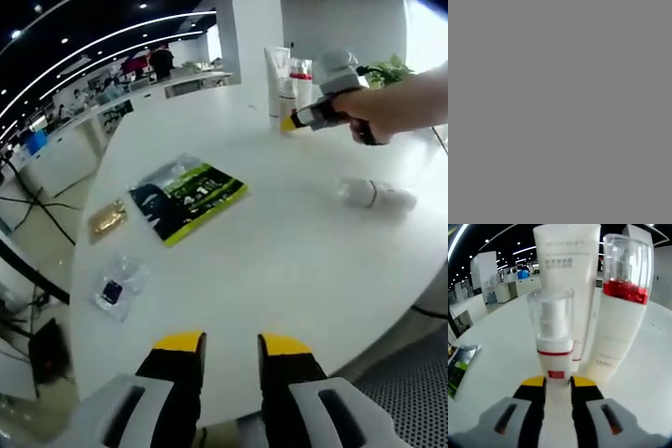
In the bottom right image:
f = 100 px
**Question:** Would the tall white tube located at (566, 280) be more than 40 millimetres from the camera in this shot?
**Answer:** yes

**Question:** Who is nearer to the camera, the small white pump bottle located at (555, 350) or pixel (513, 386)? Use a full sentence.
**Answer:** Comparing how far the small white pump bottle located at (555, 350) and pixel (513, 386) are from the camera, the nearer is the small white pump bottle located at (555, 350).

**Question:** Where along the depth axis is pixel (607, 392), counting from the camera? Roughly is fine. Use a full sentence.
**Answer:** In this image, the depth of pixel (607, 392) is roughly 11 centimetres.

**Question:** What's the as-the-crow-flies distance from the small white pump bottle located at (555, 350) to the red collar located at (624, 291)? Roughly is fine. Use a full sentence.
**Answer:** The straight-line distance between the small white pump bottle located at (555, 350) and the red collar located at (624, 291) is 6 centimetres.

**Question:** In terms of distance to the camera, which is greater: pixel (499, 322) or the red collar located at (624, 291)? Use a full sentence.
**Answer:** Between pixel (499, 322) and the red collar located at (624, 291), the greater distance from the camera belongs to pixel (499, 322).

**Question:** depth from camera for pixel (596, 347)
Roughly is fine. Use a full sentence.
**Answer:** From the lens, pixel (596, 347) is about 9 centimetres away.

